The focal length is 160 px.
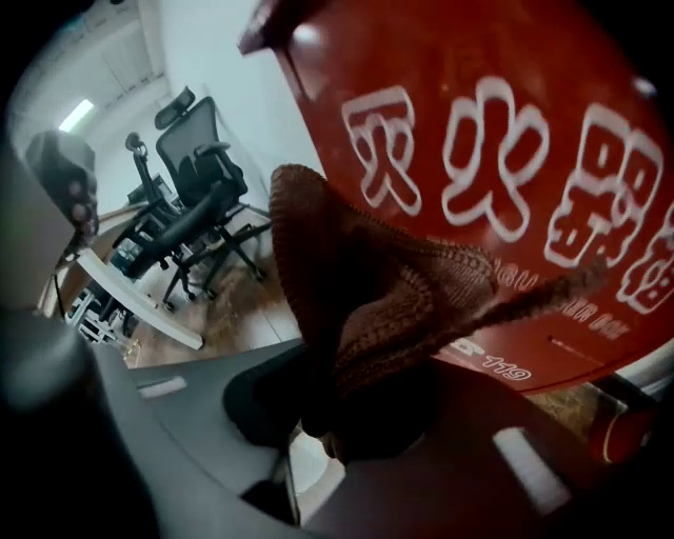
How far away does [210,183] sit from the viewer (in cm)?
63.1

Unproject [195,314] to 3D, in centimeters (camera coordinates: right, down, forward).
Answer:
(-77.4, 25.6, 67.5)

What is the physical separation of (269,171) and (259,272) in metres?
0.46

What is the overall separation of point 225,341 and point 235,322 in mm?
85

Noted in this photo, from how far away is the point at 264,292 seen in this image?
0.63 metres

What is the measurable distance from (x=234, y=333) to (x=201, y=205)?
0.51 meters

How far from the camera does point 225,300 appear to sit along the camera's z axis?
2.194ft

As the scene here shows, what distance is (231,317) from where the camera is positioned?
593mm

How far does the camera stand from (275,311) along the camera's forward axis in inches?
21.96

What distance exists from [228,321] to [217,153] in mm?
689

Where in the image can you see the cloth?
(368, 284)

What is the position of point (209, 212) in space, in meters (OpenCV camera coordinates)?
(-0.487, -0.209, 0.487)

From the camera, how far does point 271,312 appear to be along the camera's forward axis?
0.56m

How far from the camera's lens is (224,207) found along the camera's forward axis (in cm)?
55.6

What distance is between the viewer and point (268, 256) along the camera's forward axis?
2.570 ft
